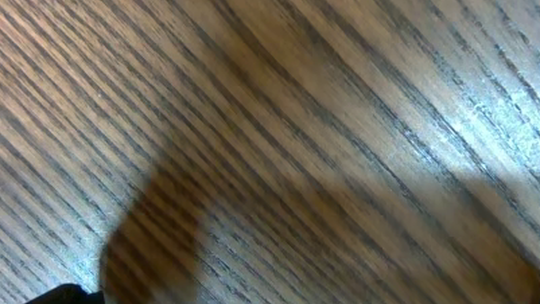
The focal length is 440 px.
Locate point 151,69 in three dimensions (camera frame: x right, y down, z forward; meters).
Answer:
(-0.024, -0.017, 0.091)

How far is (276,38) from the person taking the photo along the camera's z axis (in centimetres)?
8.6

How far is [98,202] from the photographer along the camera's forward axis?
9.8cm

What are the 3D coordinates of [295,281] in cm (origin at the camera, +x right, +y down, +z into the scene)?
(0.6, 2.9, 9.6)

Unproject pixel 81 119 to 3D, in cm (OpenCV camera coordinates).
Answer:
(-3.9, -0.7, 9.5)

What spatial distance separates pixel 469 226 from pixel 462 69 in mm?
33

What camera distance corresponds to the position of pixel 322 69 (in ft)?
0.28

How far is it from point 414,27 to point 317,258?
2.04 inches

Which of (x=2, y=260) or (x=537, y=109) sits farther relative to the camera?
(x=2, y=260)

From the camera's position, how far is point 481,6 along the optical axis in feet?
0.26

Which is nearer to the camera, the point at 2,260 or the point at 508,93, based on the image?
the point at 508,93

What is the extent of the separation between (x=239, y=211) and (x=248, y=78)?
0.03 metres

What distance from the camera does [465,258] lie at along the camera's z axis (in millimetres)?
91

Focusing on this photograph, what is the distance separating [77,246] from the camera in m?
0.10

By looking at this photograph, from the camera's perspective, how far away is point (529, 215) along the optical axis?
0.09 m

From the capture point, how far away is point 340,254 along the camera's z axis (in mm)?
94

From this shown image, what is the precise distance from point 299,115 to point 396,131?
0.02 meters

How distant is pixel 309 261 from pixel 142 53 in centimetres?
5.6

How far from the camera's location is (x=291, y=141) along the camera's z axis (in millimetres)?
90

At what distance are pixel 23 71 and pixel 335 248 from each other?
2.97 inches
